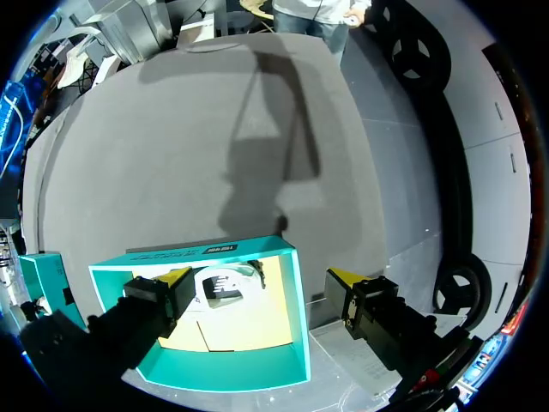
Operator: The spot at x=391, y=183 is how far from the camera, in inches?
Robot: Approx. 50.1 in
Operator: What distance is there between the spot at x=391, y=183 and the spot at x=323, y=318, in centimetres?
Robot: Approx. 135.7 cm
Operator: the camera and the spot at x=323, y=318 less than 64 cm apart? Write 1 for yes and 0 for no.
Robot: 1
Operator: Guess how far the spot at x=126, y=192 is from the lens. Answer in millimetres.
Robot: Approx. 339 mm
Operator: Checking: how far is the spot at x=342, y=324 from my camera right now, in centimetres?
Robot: Approx. 36.1 cm
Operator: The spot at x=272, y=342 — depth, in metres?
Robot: Approx. 0.349 m
